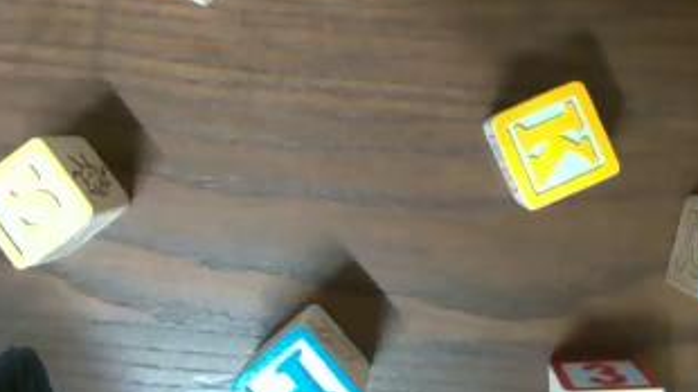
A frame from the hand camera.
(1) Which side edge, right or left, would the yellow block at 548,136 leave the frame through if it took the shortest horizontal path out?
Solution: Right
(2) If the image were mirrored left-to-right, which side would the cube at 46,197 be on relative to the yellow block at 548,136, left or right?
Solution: Right
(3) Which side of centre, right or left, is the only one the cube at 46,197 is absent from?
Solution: Right
